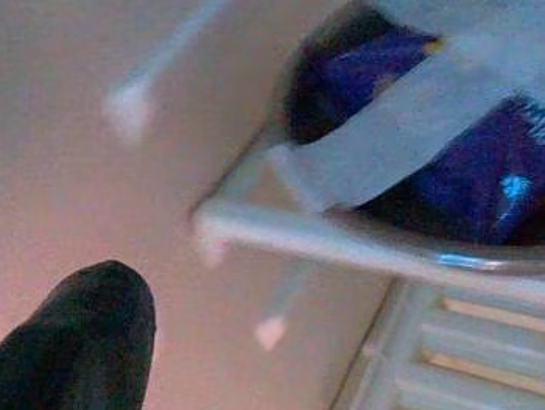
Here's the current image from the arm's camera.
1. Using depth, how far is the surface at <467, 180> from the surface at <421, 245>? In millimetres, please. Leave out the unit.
21
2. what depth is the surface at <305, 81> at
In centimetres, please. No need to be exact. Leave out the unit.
22
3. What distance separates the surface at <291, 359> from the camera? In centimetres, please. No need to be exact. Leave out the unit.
31
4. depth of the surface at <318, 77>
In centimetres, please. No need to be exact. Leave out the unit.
22
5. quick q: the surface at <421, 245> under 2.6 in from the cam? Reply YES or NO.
NO
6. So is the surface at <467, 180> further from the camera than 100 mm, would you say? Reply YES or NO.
YES
